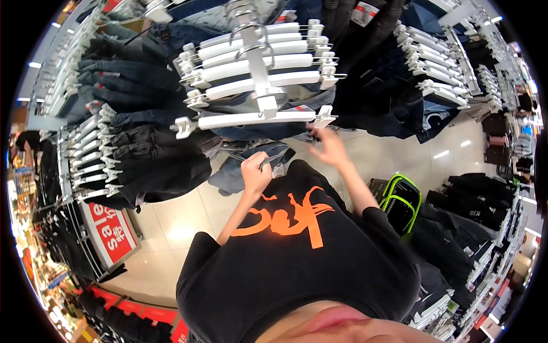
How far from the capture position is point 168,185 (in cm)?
49.4

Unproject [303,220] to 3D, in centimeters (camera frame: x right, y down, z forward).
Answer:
(4.2, 8.1, 30.1)

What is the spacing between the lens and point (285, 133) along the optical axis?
575 mm

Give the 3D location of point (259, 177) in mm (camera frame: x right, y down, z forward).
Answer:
(-43, 6, 375)

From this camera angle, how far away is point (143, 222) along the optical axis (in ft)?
5.200

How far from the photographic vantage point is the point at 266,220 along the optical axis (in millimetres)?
306

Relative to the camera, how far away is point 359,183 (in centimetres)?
40.3

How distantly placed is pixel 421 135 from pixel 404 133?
0.142 metres

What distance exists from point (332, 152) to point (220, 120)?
10.66 inches

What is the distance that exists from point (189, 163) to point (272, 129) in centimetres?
36.3

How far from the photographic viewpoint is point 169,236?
170.5 centimetres

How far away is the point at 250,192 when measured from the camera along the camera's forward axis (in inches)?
15.21

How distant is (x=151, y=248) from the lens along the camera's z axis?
5.775ft

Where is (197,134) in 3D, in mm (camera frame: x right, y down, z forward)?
(-394, -191, 775)

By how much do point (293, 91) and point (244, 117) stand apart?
0.168 m

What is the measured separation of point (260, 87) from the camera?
6.90 inches
